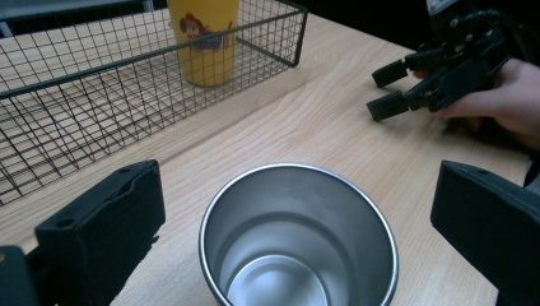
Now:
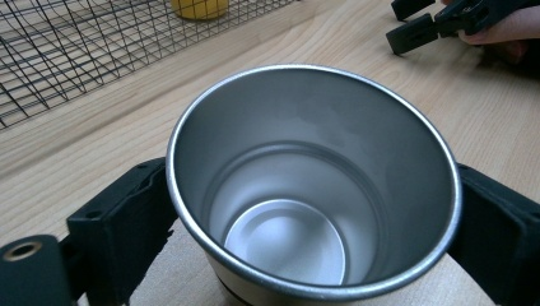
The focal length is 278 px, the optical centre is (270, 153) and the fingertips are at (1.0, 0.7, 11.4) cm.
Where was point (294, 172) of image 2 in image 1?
[287, 234]
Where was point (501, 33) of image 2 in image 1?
[457, 111]
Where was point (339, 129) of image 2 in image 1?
[321, 207]
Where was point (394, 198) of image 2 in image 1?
[360, 263]
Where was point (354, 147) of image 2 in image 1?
[333, 220]
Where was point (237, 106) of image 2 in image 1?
[244, 191]
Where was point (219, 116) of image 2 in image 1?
[231, 201]
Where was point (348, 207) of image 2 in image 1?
[329, 265]
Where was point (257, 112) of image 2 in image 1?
[259, 194]
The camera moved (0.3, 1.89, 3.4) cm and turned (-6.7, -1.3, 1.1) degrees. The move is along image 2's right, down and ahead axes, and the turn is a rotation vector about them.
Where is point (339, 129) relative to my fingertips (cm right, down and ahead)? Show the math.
Same point in image 1: (321, 207)
Lens distortion: small
Corrected for the turn = (321, 207) rotated by (6.7, 1.3, -1.1) degrees = (327, 173)
Shift in y = 173 - 129 = 44 px
Pixels from centre = 173 - 153 = 20 px
Depth = (focal length * move down - pixels from centre * move ahead) / shift = (278 * 1.89 - 20 * 3.4) / 44 = (525.42 - 68) / 44 = 457.42 / 44 = 10.4 cm
Right of the camera = (x - centre x) * depth / focal length = (339 - 270) * 10.4 / 278 = 2.6 cm
Down from the camera = (y - centre y) * depth / focal length = (129 - 153) * 10.4 / 278 = -0.9 cm
From the fingertips = (right, down, depth) - fingertips = (2.6, -0.9, 10.4) - (1.0, 0.7, 11.4) = (1.6, -1.6, -1.0) cm
Would the fingertips close on that exact spot? no
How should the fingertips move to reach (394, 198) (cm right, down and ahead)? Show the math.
Same point in image 1: (360, 263)
Lens distortion: small
Corrected for the turn = (360, 263) rotated by (6.7, 1.3, -1.1) degrees = (365, 226)
Shift in x = 365 - 394 = -29 px
Pixels from centre = 365 - 270 = 95 px
Depth = (focal length * move right - pixels from centre * move ahead) / shift = (278 * 0.3 - 95 * 3.4) / (-29) = (83.4 - 323) / (-29) = -239.6 / (-29) = 8.3 cm
Right of the camera = (x - centre x) * depth / focal length = (394 - 270) * 8.3 / 278 = 3.7 cm
Down from the camera = (y - centre y) * depth / focal length = (198 - 153) * 8.3 / 278 = 1.3 cm
From the fingertips = (right, down, depth) - fingertips = (3.7, 1.3, 8.3) - (1.0, 0.7, 11.4) = (2.7, 0.6, -3.1) cm
Would the fingertips close on that exact spot? maybe
